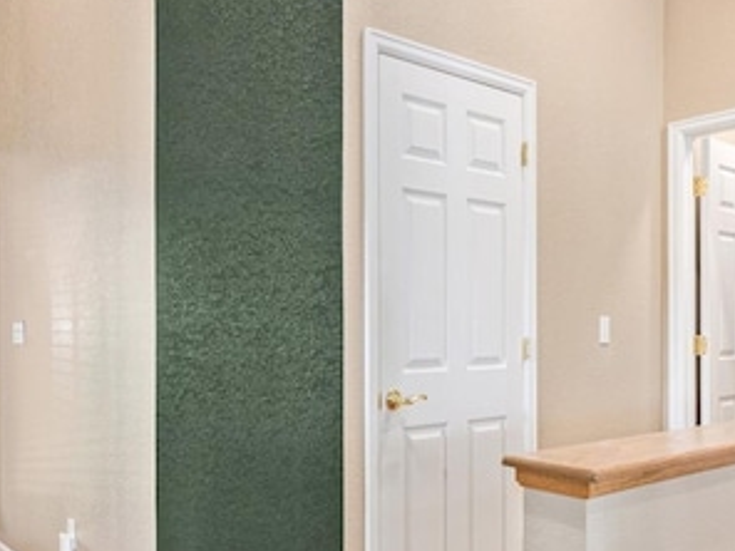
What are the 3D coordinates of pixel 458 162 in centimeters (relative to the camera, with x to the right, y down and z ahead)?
(30, -39, 273)

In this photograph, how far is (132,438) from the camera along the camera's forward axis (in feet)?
8.03

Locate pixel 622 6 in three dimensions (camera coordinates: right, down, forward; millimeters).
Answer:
(1083, -1166, 3566)

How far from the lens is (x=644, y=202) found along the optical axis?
3.60 meters

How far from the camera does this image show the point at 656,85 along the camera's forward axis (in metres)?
3.72

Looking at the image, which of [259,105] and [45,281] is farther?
[45,281]

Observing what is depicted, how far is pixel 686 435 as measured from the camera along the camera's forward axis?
1525 mm

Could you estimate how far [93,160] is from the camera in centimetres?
278

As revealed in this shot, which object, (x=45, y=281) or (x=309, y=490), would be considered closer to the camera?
(x=309, y=490)

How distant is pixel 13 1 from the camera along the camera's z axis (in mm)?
3519

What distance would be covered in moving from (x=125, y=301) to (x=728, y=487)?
1.87 m

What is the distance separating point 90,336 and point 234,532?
0.98m

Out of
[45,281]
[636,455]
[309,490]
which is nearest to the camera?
[636,455]

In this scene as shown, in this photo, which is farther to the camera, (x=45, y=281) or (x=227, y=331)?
(x=45, y=281)

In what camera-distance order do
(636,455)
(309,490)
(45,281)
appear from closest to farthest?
(636,455)
(309,490)
(45,281)

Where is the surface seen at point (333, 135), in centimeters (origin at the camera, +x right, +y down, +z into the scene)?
(-12, -42, 233)

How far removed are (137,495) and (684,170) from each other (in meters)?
2.83

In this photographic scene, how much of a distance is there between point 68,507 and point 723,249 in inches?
126

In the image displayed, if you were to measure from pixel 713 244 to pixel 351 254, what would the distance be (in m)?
2.17

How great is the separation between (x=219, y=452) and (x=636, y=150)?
2.37 metres

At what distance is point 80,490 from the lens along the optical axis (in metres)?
2.75

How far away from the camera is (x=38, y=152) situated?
3218 millimetres

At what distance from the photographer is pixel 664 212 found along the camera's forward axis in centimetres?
368
